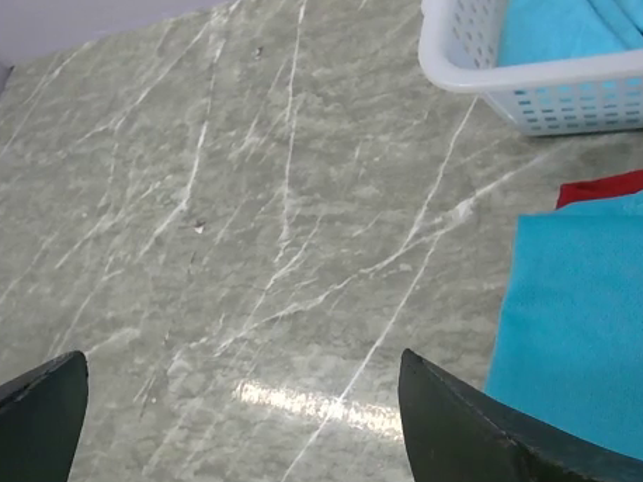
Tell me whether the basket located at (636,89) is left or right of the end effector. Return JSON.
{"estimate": "right"}
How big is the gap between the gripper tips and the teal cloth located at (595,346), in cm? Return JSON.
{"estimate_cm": 16.2}
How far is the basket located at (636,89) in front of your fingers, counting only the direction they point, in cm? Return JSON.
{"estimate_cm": 18.4}
